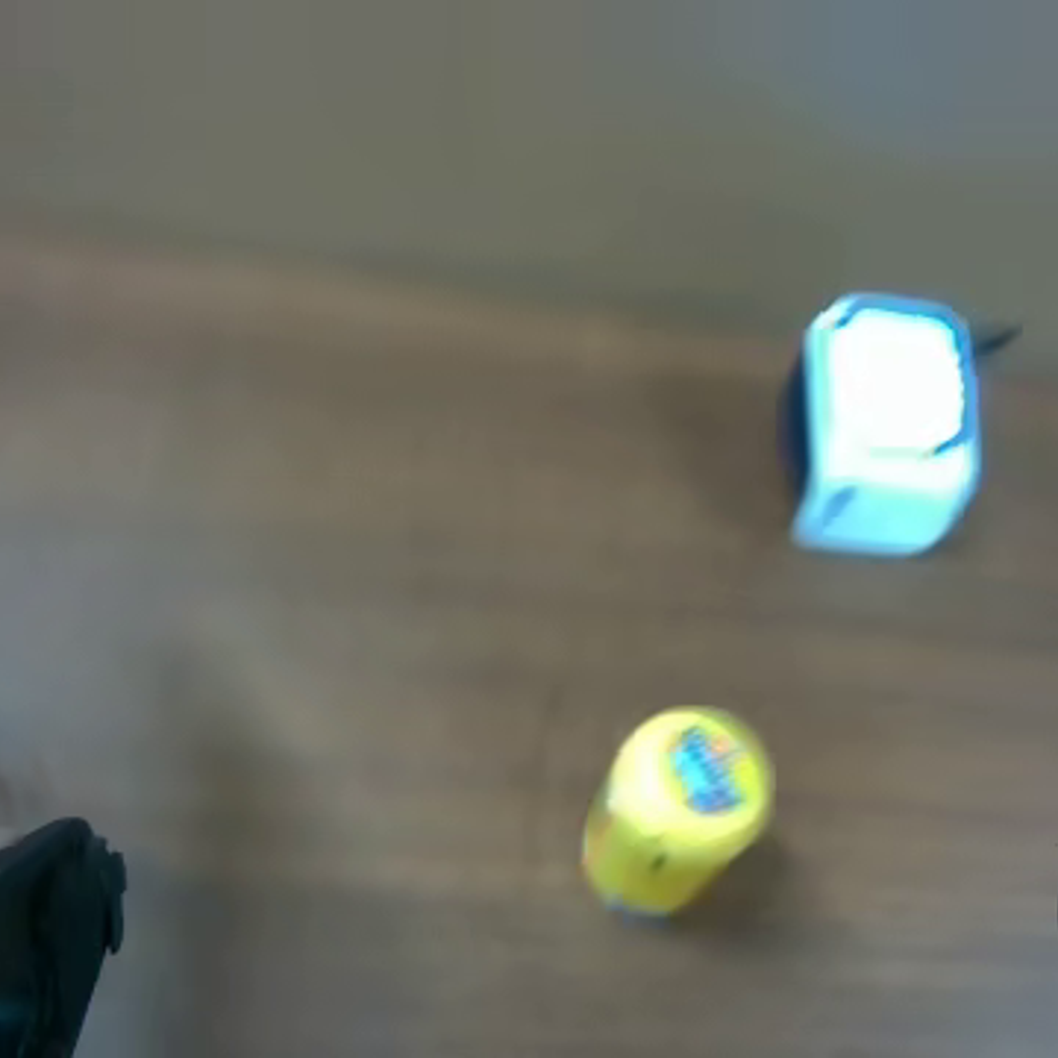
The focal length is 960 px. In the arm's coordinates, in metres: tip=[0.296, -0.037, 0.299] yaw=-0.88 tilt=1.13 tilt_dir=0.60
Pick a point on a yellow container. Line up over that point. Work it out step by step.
Yellow container: at (677, 809)
Spot straight below the gripper: below the image
Error right in the image ~ 0.074 m
Error up in the image ~ 0.099 m
Image right, in the arm's axes = (cos(yaw), sin(yaw)) = (cos(-0.88), sin(-0.88)) = (0.637, -0.771)
Image up, in the arm's axes = (-sin(yaw), cos(yaw)) = (0.771, 0.637)
Move = error right * image right + error up * image up = 0.074 * (0.637, -0.771) + 0.099 * (0.771, 0.637) = (0.123, 0.006) m
Target = tip + move = (0.296, -0.037) + (0.123, 0.006) = (0.419, -0.031) m
Distance to move = sqrt(0.123**2 + 0.006**2) = 0.123 m
Lined up already (within 0.02 m)? 0.123 >= 0.02, so no
